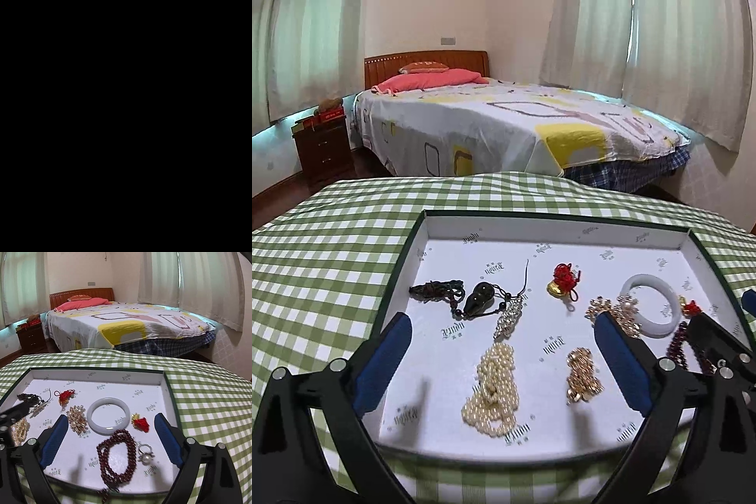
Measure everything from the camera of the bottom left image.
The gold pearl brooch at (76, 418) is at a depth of 17.6 cm.
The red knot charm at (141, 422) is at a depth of 17.2 cm.
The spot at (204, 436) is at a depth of 15.7 cm.
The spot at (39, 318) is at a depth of 144.1 cm.
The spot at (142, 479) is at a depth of 11.1 cm.
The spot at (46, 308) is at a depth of 155.7 cm.
